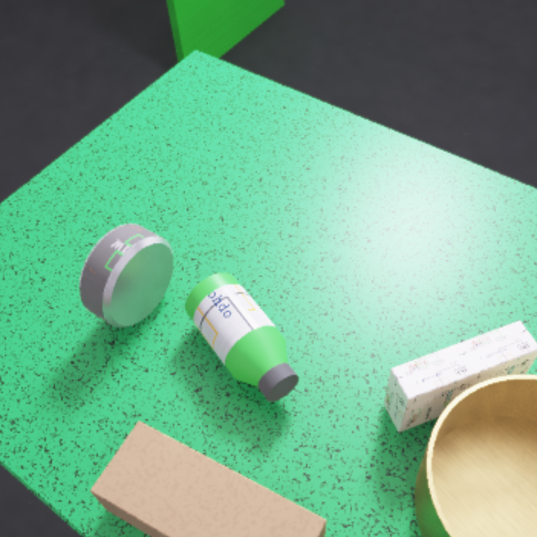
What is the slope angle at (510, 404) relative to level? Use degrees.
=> 89
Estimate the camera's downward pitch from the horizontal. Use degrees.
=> 52
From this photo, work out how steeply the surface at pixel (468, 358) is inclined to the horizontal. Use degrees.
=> 0
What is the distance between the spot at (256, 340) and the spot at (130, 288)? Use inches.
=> 4.6
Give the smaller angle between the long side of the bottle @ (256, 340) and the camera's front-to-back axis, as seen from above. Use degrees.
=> 30
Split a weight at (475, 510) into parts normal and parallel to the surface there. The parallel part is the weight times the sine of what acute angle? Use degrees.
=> 0
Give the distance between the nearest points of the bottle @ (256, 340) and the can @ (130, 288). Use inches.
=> 1.4
